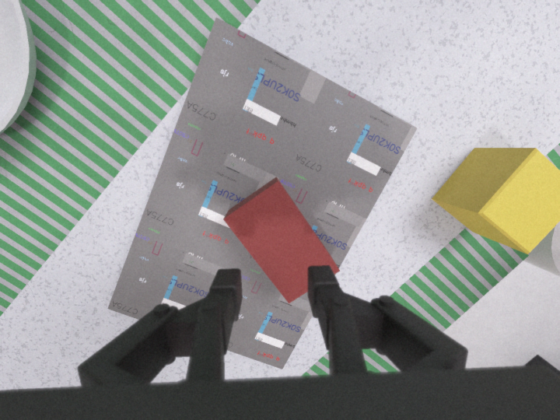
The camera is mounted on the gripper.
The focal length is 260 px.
- What distance is there between the surface at column 117, row 7 and the block near column 278, row 238 in centimetres?
= 17.3
- I'm checking: the book near column 236, row 154 further than 7 centimetres from the camera? Write 1 for yes and 0 for no.
= 1
- dist the surface at column 502, row 117 to the cube near column 505, row 195 in centimetres?
= 7.3
- Find the depth of the block near column 278, row 238. Use centimetres.
= 15.9
- Less than 5.9 centimetres between the lens and the cube near column 505, row 195? Write 1 for yes and 0 for no.
= 0
- From this vantage point, how far off is the surface at column 534, row 328 in centimetres?
= 134.5
- quick check: the surface at column 502, row 117 or the surface at column 117, row 7 closer to cam?
= surface at column 117, row 7
